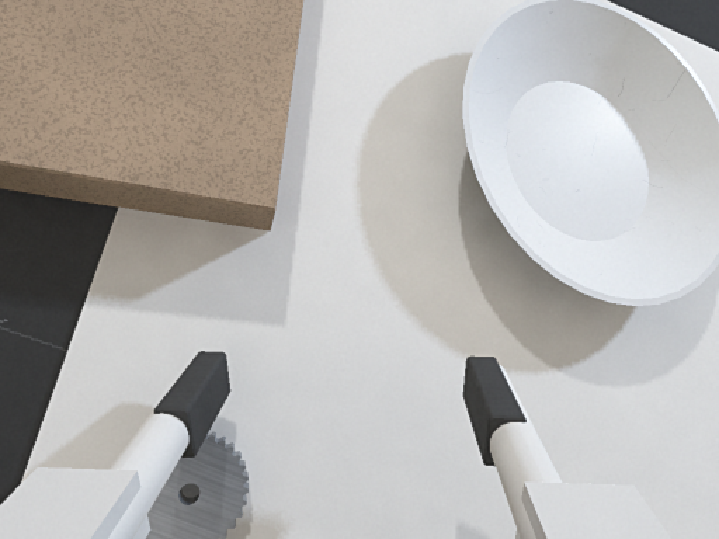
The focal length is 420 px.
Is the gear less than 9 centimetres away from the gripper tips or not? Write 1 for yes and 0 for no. 1
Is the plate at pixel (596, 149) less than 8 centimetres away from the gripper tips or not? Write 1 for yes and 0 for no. 0
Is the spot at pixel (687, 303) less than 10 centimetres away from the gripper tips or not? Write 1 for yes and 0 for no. 0
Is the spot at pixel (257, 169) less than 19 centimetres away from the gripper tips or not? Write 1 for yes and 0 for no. 1
